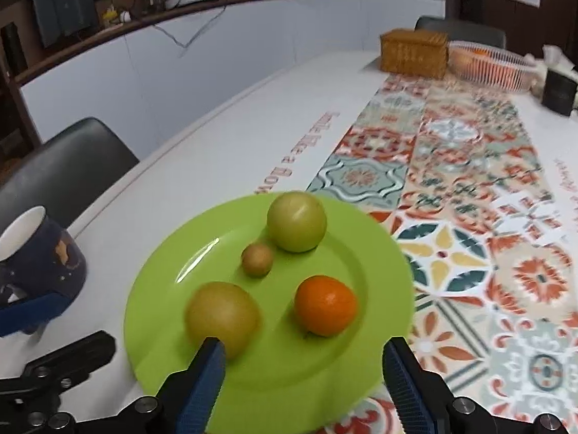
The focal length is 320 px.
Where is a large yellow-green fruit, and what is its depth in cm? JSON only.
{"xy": [221, 310], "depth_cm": 18.5}
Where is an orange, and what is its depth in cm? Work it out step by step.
Pixel: (326, 306)
Opposite edges: (301, 283), (345, 327)
Size in the image = sqrt((345 - 301)^2 + (327 - 283)^2) = 62 px
Real size: about 3.9 cm
Depth = focal length * real size / size in the image = 320 * 3.9 / 62 = 20.1 cm
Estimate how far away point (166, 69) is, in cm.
91.9
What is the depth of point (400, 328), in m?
0.192
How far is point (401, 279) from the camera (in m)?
0.219
